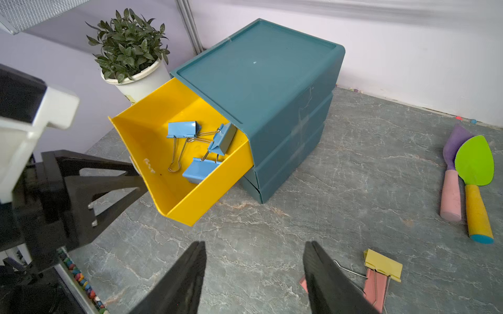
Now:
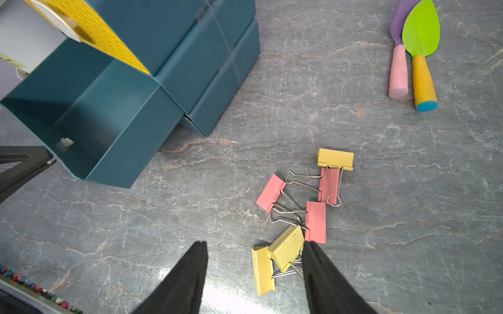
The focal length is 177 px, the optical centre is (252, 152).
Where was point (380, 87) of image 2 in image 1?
[430, 203]
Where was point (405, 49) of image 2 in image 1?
[458, 174]
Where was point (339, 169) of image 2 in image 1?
[387, 277]
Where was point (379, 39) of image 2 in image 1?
[431, 157]
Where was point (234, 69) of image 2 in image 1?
[300, 155]
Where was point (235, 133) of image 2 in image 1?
[288, 206]
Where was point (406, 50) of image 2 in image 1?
[459, 176]
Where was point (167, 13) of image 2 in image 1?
[280, 131]
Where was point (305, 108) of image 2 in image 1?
[355, 202]
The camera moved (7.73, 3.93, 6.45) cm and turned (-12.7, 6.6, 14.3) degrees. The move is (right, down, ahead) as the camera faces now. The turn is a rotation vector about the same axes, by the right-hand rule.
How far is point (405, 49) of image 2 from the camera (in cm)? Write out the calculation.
In image 1: (458, 174)
Lens distortion: small, but non-square pixels can throw off triangulation
Depth by eye ≈ 32.6 cm
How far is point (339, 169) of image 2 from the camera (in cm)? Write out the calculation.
In image 1: (387, 277)
Lens distortion: small, but non-square pixels can throw off triangulation
Depth by eye ≈ 27.2 cm
